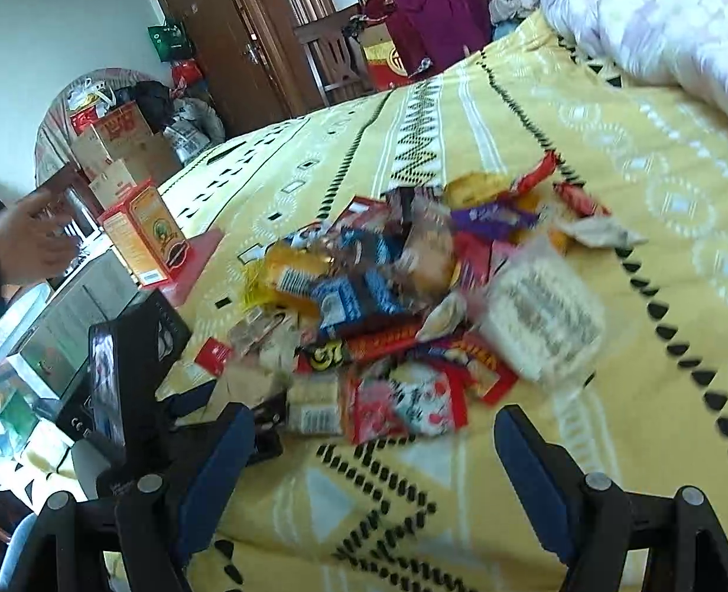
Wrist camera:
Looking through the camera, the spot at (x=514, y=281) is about 20.3 cm away.
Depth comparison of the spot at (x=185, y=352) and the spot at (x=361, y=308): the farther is the spot at (x=185, y=352).
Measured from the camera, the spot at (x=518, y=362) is 18.8 cm away.
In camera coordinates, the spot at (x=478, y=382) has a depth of 20.3 cm.
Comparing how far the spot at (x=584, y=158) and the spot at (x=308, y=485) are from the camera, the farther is the spot at (x=584, y=158).
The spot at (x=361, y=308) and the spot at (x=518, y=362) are 10.2 cm apart.
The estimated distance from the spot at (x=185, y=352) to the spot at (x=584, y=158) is 51.3 cm.
